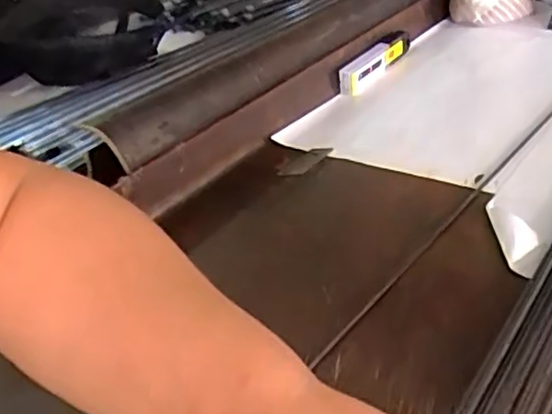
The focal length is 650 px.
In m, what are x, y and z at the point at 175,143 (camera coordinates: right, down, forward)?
(-0.071, -0.047, 0.479)

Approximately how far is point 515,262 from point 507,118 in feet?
0.614

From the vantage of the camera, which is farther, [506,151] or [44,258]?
[506,151]

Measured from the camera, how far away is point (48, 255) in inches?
11.44

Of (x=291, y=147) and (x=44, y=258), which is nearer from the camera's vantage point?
(x=44, y=258)

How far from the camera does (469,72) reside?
620 millimetres

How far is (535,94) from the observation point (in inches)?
21.35

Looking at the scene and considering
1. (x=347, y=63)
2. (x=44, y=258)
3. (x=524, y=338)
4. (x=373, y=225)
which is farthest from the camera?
(x=347, y=63)

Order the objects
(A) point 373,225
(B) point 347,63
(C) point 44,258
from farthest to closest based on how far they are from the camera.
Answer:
1. (B) point 347,63
2. (A) point 373,225
3. (C) point 44,258

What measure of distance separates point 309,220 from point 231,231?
5.4 cm

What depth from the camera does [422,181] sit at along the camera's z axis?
46.2 centimetres

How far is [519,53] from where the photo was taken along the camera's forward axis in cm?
64.2

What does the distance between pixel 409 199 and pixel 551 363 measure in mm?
160

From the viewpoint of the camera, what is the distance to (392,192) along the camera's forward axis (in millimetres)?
461

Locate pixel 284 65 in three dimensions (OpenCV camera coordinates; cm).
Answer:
(0.8, -12.2, 55.3)

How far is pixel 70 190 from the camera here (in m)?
0.323

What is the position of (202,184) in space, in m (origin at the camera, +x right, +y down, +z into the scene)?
(-0.054, -0.018, 0.506)

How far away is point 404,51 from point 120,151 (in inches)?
13.86

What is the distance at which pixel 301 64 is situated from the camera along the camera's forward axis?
0.566 metres

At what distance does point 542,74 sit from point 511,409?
0.383m

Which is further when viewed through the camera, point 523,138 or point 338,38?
point 338,38

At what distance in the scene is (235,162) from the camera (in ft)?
1.708

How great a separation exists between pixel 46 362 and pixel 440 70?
47.2 cm
